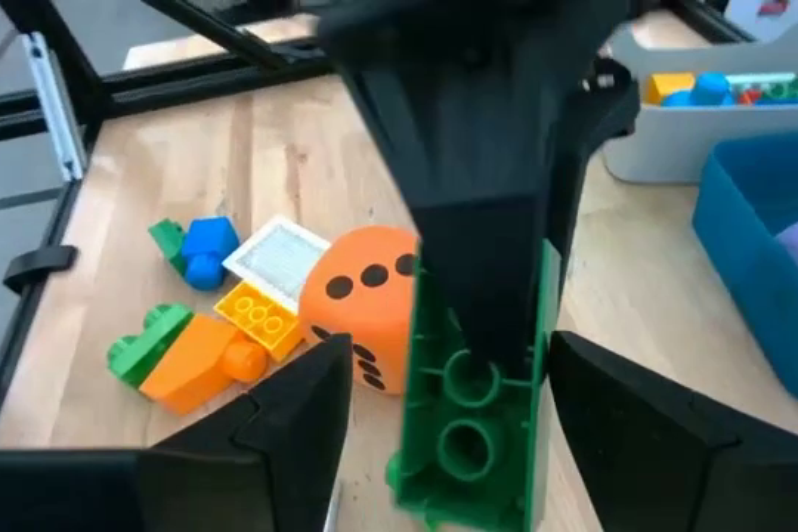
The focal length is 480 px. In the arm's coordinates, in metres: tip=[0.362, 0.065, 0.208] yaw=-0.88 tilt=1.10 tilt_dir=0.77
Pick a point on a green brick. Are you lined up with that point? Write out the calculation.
Green brick: at (473, 392)
Where the gripper would land if lowered straight down: (448, 349)
Offset right in the picture ≈ 0.005 m
Offset up in the picture ≈ -0.008 m
Picture right, in the arm's axes = (cos(yaw), sin(yaw)) = (cos(-0.88), sin(-0.88)) = (0.637, -0.771)
Picture up, in the arm's axes = (-sin(yaw), cos(yaw)) = (0.771, 0.637)
Move = offset right · picture right + offset up · picture up = 0.005 · (0.637, -0.771) + (-0.008) · (0.771, 0.637) = (-0.003, -0.009) m
New position = tip + move = (0.362, 0.065) + (-0.003, -0.009) = (0.359, 0.056) m
Length of the move = √((-0.003)² + (-0.009)²) = 0.009 m
Lined up (within 0.02 m)? 0.009 < 0.02, so yes
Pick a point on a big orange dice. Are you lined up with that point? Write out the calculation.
Big orange dice: at (365, 300)
Where the gripper would land if lowered straight down: (448, 349)
Offset right in the picture ≈ -0.049 m
Offset up in the picture ≈ 0.110 m
Picture right, in the arm's axes = (cos(yaw), sin(yaw)) = (cos(-0.88), sin(-0.88)) = (0.637, -0.771)
Picture up, in the arm's axes = (-sin(yaw), cos(yaw)) = (0.771, 0.637)
Move = offset right · picture right + offset up · picture up = -0.049 · (0.637, -0.771) + 0.110 · (0.771, 0.637) = (0.054, 0.108) m
New position = tip + move = (0.362, 0.065) + (0.054, 0.108) = (0.416, 0.173) m
Length of the move = √(0.054² + 0.108²) = 0.121 m
Lined up (within 0.02 m)? 0.121 ≥ 0.02, so no
